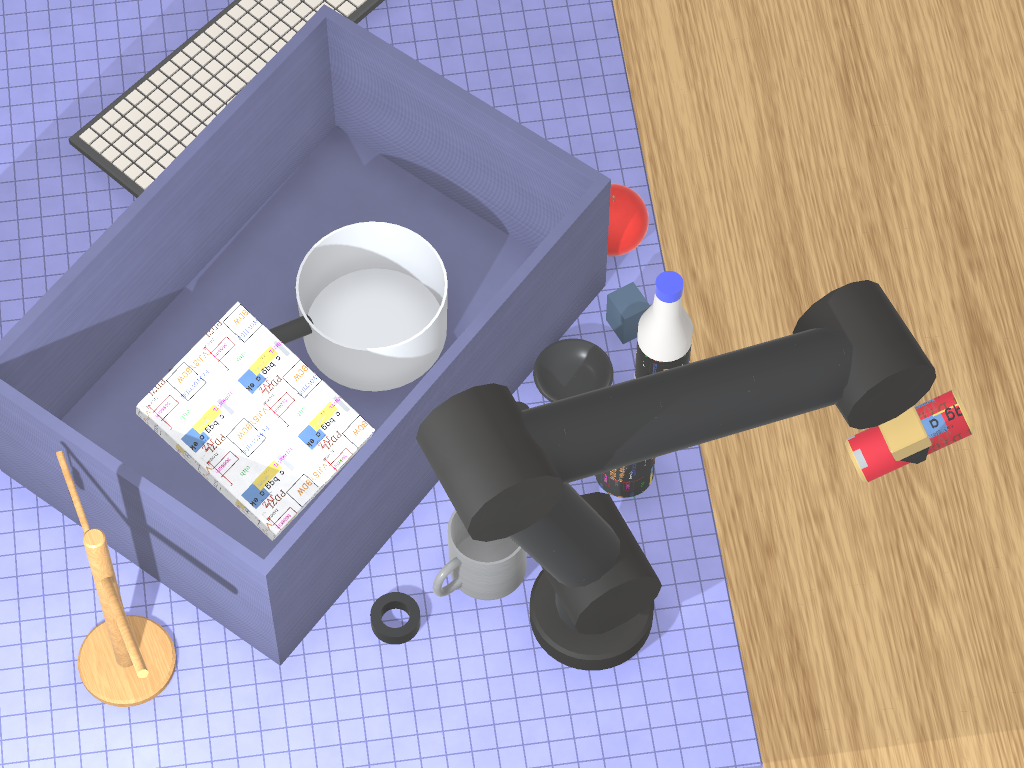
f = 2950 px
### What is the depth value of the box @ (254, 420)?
3.16 m

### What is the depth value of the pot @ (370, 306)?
3.40 m

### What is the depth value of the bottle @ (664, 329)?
3.20 m

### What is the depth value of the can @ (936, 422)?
3.19 m

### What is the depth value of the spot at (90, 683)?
3.15 m

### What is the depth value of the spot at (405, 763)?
3.12 m

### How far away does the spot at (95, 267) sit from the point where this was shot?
3.19 m

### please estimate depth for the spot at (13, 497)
3.28 m

